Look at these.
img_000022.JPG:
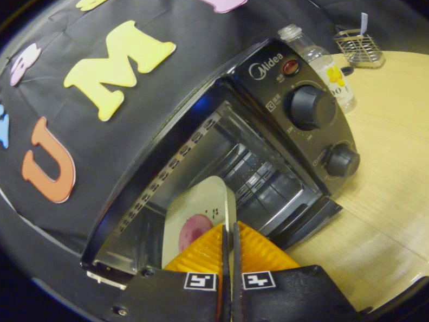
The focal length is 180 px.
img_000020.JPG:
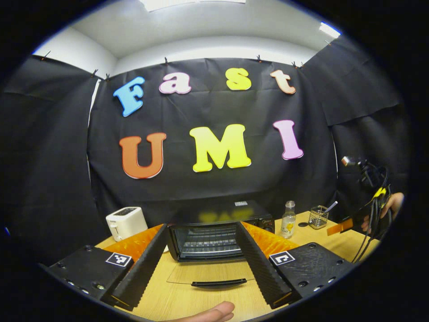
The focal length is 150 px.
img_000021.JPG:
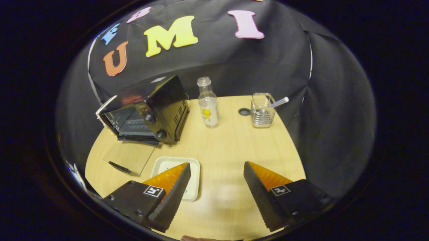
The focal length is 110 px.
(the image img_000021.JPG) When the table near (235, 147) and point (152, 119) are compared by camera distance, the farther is the table near (235, 147).
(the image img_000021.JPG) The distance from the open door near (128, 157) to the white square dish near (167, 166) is two hundred thirteen millimetres.
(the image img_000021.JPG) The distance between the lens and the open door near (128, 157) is three hundred twenty-one millimetres.
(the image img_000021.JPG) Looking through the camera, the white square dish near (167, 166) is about two hundred ninety-one millimetres away.
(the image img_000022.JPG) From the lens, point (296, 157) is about one hundred twenty-four millimetres away.
